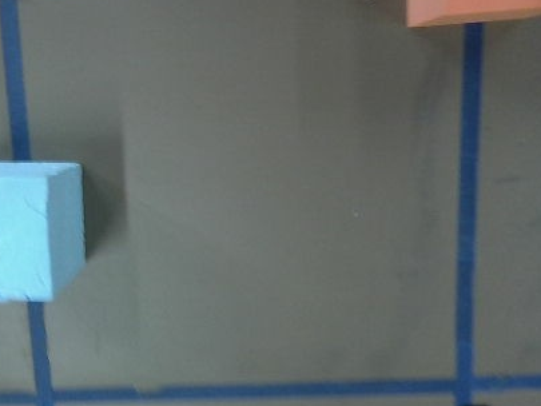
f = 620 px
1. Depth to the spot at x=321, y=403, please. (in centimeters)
The z-distance from the camera to the spot at x=321, y=403 is 36.7 centimeters.
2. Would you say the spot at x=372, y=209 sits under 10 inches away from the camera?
No
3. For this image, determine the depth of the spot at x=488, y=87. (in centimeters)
The spot at x=488, y=87 appears at a camera distance of 33.5 centimeters.
